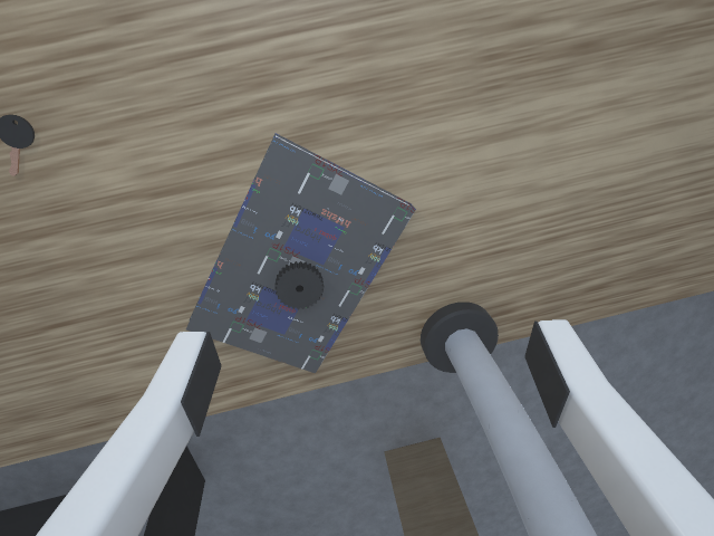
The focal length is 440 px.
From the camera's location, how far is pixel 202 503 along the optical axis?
1941 mm

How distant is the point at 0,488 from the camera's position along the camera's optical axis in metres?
1.74

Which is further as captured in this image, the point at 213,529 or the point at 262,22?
the point at 213,529

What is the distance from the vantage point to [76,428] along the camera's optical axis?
510 millimetres

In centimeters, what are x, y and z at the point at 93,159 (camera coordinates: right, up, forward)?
(-23.1, 9.5, 38.4)

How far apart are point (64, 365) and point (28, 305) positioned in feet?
0.25

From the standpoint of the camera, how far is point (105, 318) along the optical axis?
0.45 metres

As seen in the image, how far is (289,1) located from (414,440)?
75.07 inches

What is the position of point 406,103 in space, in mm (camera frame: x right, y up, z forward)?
(45, 151, 401)

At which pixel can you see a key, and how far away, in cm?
(16, 137), 36.6 cm

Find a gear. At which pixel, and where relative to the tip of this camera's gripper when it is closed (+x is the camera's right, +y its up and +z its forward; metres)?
[299, 285], offset (-0.061, 0.007, 0.294)

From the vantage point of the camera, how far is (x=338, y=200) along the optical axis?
1.357 ft

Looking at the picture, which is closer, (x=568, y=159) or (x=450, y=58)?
(x=450, y=58)

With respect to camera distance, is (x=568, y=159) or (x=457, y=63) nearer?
(x=457, y=63)

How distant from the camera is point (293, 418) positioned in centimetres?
179.7

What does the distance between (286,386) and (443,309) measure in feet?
0.69

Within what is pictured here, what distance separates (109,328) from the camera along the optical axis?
45.9 cm

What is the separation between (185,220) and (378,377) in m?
1.45

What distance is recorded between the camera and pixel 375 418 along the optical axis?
1.86 m

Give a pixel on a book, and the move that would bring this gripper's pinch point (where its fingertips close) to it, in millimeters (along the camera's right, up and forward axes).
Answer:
(298, 228), offset (-61, 62, 282)
